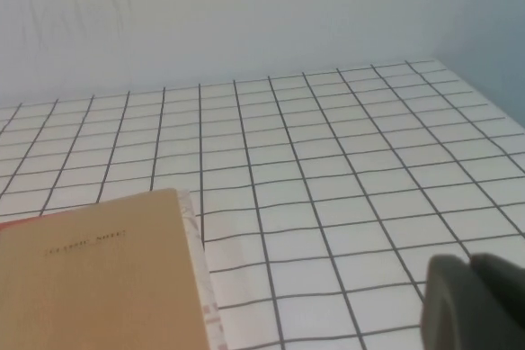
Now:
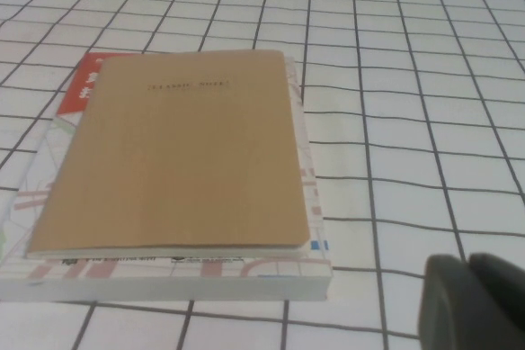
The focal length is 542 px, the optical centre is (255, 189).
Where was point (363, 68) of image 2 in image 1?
[256, 185]
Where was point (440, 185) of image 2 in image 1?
[339, 290]
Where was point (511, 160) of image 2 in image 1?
[400, 250]
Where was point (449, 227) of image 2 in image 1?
[353, 332]
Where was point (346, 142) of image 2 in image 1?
[247, 265]
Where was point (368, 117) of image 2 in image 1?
[265, 234]
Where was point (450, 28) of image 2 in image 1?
[330, 130]
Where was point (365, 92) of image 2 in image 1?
[261, 209]
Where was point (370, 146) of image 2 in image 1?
[271, 263]
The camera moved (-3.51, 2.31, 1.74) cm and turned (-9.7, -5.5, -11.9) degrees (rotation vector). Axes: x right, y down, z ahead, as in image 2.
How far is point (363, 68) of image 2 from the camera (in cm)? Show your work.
Match in image 1: (256, 185)
Lens distortion: small
Without the rotation = (256, 185) rotated by (9.7, 5.5, 11.9) degrees = (319, 98)
Disparity in x = 319 − 363 = -44 px
Pixels from centre = 319 − 255 = 64 px
Depth = (focal length × move right − pixels from centre × move ahead) ÷ disparity = (542 × (-3.51) − 64 × 1.74) ÷ (-44) = (-1902.42 − 111.36) ÷ (-44) = -2013.78 ÷ (-44) = 45.8 cm
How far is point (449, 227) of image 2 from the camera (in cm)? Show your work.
Match in image 1: (353, 332)
Lens distortion: small
Without the rotation = (353, 332) rotated by (9.7, 5.5, 11.9) degrees = (381, 262)
Disparity in x = 381 − 449 = -68 px
Pixels from centre = 381 − 255 = 126 px
Depth = (focal length × move right − pixels from centre × move ahead) ÷ disparity = (542 × (-3.51) − 126 × 1.74) ÷ (-68) = (-1902.42 − 219.24) ÷ (-68) = -2121.66 ÷ (-68) = 31.2 cm
